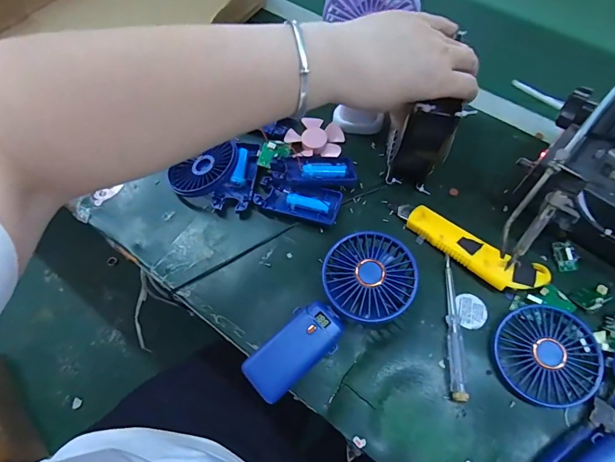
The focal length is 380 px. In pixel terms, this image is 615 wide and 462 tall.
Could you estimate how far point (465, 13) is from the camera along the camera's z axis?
74.5 centimetres

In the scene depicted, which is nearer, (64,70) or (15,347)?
(64,70)

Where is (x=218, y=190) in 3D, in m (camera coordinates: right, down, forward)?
(-0.101, -0.046, 0.434)

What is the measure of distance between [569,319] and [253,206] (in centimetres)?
33.5

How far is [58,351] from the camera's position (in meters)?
1.043

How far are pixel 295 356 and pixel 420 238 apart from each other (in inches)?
7.19

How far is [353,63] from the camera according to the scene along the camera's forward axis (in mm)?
270

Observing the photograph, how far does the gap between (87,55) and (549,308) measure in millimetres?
409

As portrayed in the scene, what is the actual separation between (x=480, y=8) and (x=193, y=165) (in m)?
0.648

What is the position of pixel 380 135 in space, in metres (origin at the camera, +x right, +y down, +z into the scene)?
(0.091, -0.118, 0.474)

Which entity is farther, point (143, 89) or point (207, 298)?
point (207, 298)

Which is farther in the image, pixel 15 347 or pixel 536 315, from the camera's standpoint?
pixel 15 347

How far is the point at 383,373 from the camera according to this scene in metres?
0.345

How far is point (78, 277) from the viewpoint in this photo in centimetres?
110.4

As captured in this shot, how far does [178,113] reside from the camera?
252mm

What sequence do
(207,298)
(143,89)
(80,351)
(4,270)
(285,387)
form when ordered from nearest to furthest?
(4,270) → (143,89) → (285,387) → (207,298) → (80,351)

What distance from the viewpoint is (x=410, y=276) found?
0.350 meters

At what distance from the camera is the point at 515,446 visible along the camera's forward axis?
0.320 meters

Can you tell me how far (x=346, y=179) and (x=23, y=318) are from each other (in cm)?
110.1

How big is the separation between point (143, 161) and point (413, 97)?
0.212m

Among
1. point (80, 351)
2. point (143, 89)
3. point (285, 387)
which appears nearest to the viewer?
point (143, 89)

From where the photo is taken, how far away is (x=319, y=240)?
1.363 feet

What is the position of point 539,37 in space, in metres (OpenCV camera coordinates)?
(0.433, -0.361, 0.711)
